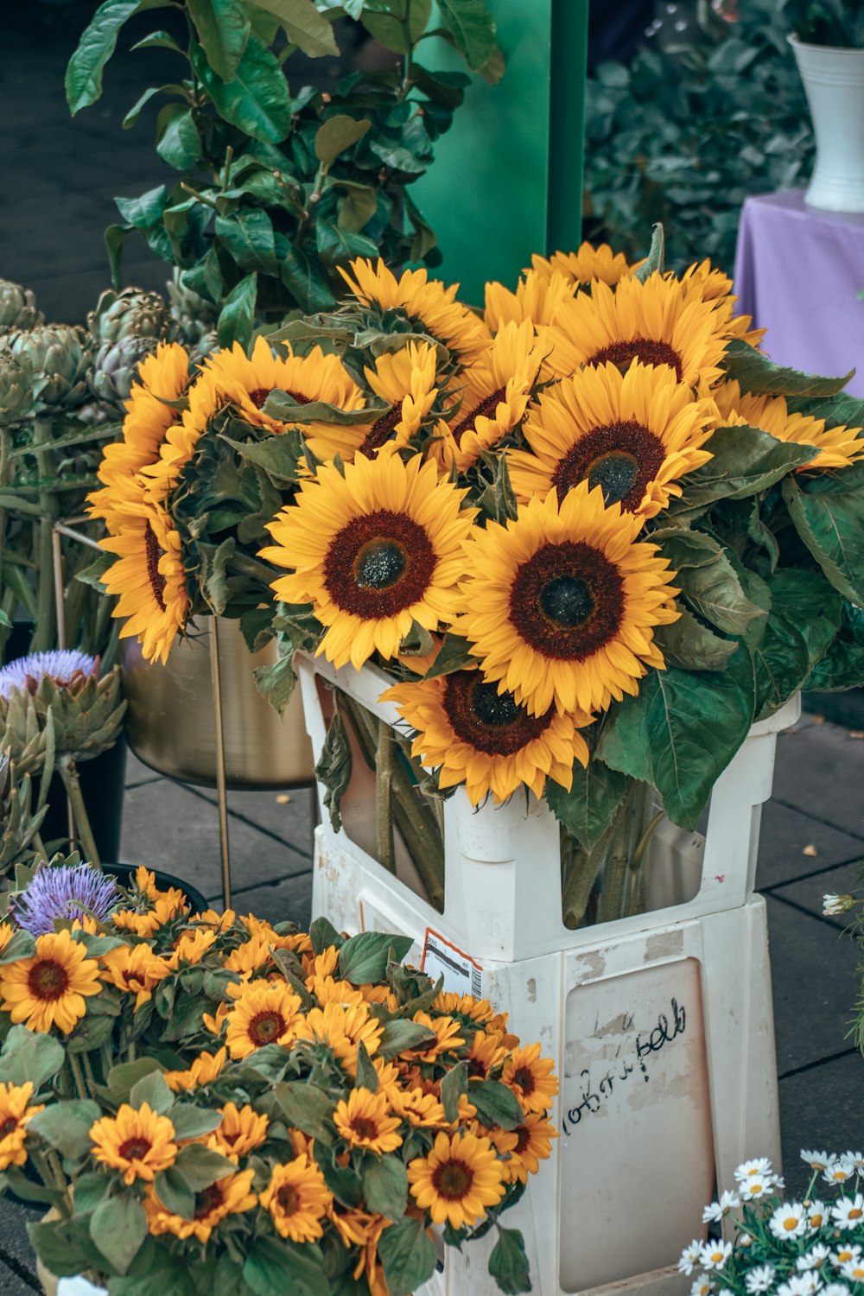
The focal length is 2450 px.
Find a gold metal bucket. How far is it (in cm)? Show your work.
Position in the image: (191, 715)
Edge pixels: (121, 658), (313, 772)
Size in the image = sqrt((313 - 121)**2 + (772 - 658)**2) = 223 px
Actual size ~ 23.4 cm
Distance from the camera = focal length * actual size / size in the image = 2450 * 23.4 / 223 = 257.1 cm
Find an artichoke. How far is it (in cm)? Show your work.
Position in the image: (131, 316)
Edge pixels: (87, 316), (174, 318)
Size in the image = sqrt((174 - 87)**2 + (318 - 316)**2) = 87 px
Actual size ~ 9.0 cm
Distance from the camera = focal length * actual size / size in the image = 2450 * 9.0 / 87 = 253.4 cm
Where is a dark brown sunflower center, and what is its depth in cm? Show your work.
Position in the image: (568, 600)
Edge pixels: (558, 660), (576, 541)
Size in the image = sqrt((576 - 558)**2 + (660 - 541)**2) = 120 px
Actual size ~ 9.3 cm
Distance from the camera = focal length * actual size / size in the image = 2450 * 9.3 / 120 = 189.9 cm
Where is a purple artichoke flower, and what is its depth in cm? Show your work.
Position in the image: (64, 897)
Edge pixels: (9, 911), (116, 884)
Size in the image = sqrt((116 - 9)**2 + (911 - 884)**2) = 110 px
Actual size ~ 9.4 cm
Distance from the camera = focal length * actual size / size in the image = 2450 * 9.4 / 110 = 209.4 cm
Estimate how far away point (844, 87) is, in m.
3.367
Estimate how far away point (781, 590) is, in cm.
202.4
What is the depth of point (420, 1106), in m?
1.841
